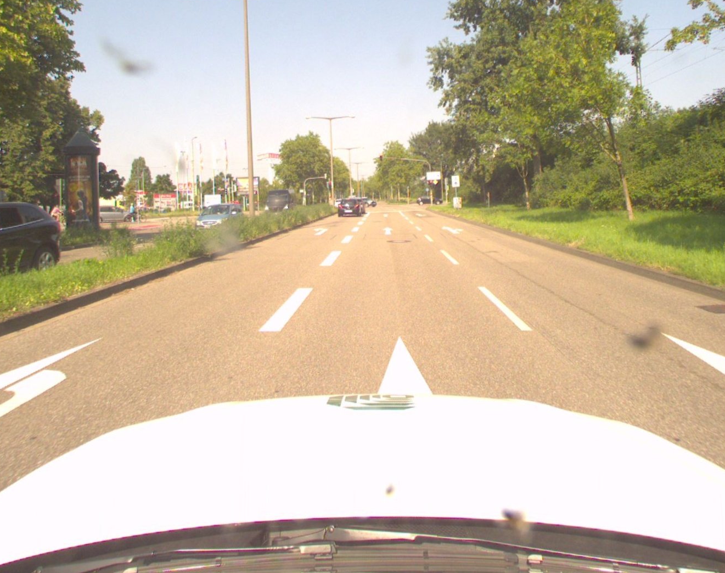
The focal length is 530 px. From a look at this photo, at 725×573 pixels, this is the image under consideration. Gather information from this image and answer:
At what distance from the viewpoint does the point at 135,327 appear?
21.5ft

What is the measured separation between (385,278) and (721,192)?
14.1 metres

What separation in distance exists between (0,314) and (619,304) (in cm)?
779

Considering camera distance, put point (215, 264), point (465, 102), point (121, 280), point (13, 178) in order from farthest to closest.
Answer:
point (13, 178)
point (465, 102)
point (215, 264)
point (121, 280)

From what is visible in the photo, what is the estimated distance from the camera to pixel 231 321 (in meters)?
6.82

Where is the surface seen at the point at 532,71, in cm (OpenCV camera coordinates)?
(607, -753, 1799)

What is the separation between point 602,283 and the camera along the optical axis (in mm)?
9057

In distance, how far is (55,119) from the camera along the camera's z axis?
65329mm

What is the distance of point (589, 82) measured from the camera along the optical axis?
16.4 meters

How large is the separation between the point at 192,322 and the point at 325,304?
1905mm

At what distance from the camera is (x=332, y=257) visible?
13.5 m

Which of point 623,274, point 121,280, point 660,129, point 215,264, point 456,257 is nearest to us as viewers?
point 121,280

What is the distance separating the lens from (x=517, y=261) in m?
12.2

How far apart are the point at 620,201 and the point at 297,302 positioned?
20.9 metres

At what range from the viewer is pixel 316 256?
13827 mm

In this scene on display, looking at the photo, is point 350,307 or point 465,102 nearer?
point 350,307

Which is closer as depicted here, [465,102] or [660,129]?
[660,129]

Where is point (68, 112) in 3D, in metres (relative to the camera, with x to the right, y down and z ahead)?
(-40.23, -23.43, 70.01)

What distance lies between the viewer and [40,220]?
37.0 ft

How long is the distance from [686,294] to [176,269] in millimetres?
9193

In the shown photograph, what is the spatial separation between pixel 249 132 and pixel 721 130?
1995cm

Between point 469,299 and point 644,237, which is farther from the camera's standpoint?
point 644,237

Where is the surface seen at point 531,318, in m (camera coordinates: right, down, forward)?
(2.07, 0.36, 6.67)
